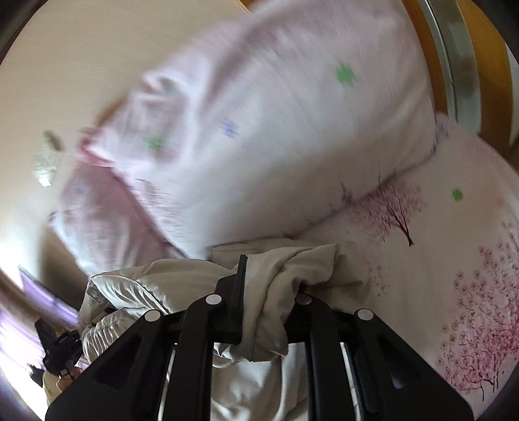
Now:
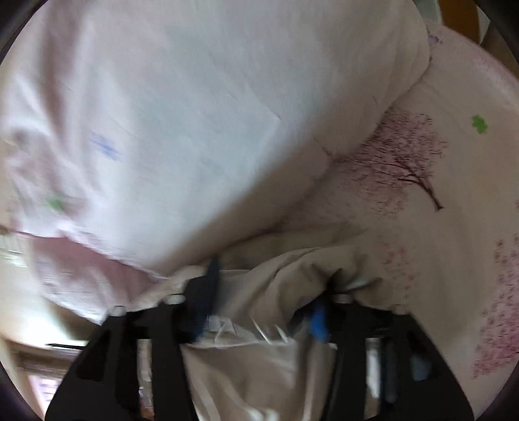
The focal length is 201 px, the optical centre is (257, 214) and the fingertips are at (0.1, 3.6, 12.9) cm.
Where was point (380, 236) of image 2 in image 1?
[365, 256]
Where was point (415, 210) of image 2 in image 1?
[393, 243]
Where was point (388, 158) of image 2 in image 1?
[383, 207]
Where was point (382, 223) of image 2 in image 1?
[368, 248]
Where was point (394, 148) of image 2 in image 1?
[388, 202]
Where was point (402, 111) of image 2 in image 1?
[401, 180]
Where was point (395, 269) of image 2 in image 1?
[372, 280]
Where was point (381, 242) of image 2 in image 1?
[365, 260]
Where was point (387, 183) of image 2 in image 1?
[378, 223]
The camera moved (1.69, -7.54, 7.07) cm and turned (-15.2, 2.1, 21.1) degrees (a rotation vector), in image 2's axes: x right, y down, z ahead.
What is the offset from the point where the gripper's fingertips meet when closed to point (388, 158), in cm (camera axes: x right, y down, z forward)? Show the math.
In image 1: (383, 207)
Lens distortion: noticeable, but triangulation still works here
Without the rotation = (383, 207) rotated by (15.2, -2.1, -21.1) degrees = (361, 107)
Parallax in y = 107 - 158 = -51 px
Pixels from centre = 107 - 214 = -107 px
Depth = (focal length * move down - pixels from centre * move ahead) / parallax = (201 * (-7.54) - (-107) * 7.07) / (-51) = (-1515.54 - (-756.49)) / (-51) = -759.05 / (-51) = 14.9 cm
Right of the camera ≈ 11.8 cm
Down from the camera ≈ -5.2 cm
From the fingertips = (right, down, depth) - fingertips = (11.8, -5.2, 14.9) - (0.1, 3.6, 12.9) = (11.7, -8.8, 2.0) cm
Between the fingers? no
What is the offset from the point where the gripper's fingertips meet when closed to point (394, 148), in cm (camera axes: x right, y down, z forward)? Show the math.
In image 1: (388, 202)
Lens distortion: noticeable, but triangulation still works here
Without the rotation = (388, 202) rotated by (15.2, -2.1, -21.1) degrees = (365, 99)
Parallax in y = 99 - 148 = -49 px
Pixels from centre = 99 - 214 = -115 px
Depth = (focal length * move down - pixels from centre * move ahead) / parallax = (201 * (-7.54) - (-115) * 7.07) / (-49) = (-1515.54 - (-813.05)) / (-49) = -702.49 / (-49) = 14.3 cm
Right of the camera ≈ 12.3 cm
Down from the camera ≈ -6.0 cm
From the fingertips = (right, down, depth) - fingertips = (12.3, -6.0, 14.3) - (0.1, 3.6, 12.9) = (12.2, -9.6, 1.4) cm
Between the fingers? no
